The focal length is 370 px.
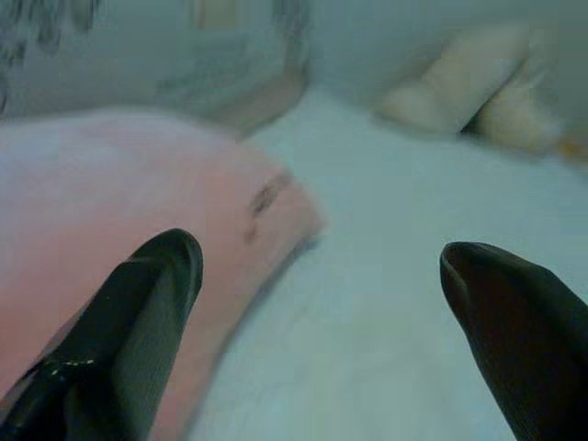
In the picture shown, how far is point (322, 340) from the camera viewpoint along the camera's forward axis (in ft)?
1.052

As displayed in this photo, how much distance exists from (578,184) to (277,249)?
841mm

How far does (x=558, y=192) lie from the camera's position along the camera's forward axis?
777 mm

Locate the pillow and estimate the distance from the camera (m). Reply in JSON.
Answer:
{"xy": [110, 184], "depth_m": 0.257}

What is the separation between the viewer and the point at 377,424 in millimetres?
264

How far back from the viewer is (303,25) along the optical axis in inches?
41.38

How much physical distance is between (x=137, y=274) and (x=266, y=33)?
861 millimetres

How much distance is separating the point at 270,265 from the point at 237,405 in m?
0.102

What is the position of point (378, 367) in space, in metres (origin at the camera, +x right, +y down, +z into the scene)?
(0.071, 0.124, 0.306)

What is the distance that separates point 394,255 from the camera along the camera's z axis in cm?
45.2

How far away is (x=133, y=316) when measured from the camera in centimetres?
6.3

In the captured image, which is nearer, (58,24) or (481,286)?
(481,286)

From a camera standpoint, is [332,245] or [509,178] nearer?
[332,245]

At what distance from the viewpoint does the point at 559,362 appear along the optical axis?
2.46 inches

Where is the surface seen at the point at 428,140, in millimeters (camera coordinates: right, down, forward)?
(324, -185, 887)

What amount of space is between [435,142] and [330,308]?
660mm

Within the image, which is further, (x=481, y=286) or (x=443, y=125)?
(x=443, y=125)

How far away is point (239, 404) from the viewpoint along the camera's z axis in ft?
0.849
